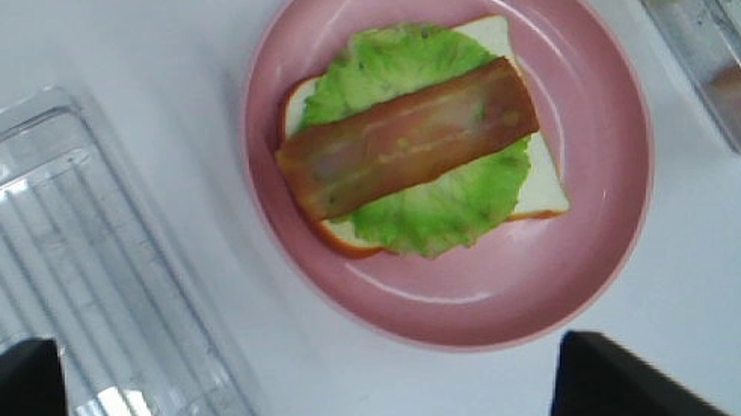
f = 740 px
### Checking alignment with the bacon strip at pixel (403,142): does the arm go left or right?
right

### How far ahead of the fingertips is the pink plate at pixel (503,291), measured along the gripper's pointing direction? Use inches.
9.2 in

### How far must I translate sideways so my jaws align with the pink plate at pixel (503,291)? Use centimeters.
10.3 cm to the right

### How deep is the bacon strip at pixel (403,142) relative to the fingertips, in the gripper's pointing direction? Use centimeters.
23.9 cm

